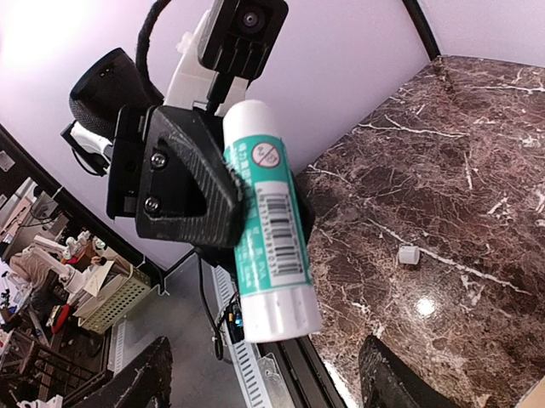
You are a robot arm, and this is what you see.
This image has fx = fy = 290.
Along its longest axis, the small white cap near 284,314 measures 0.022 m.
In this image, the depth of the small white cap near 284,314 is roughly 0.076 m.
